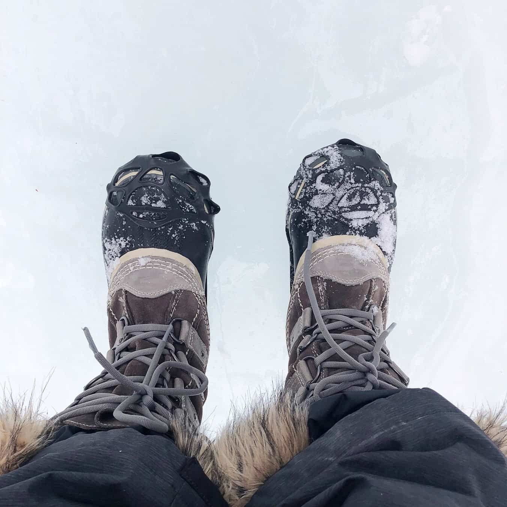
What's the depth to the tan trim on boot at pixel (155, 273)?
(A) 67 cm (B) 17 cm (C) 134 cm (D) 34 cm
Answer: A
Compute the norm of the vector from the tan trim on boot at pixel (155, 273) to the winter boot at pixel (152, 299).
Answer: 3 cm
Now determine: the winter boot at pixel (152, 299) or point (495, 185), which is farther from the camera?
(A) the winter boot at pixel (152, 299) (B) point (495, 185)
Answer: B
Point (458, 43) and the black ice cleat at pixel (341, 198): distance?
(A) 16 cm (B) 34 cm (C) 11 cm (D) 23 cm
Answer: D
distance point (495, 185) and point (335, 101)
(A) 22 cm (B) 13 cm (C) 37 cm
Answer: A
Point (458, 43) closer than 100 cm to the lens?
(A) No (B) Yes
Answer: B
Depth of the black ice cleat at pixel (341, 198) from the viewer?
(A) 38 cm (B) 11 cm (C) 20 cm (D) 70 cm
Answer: D
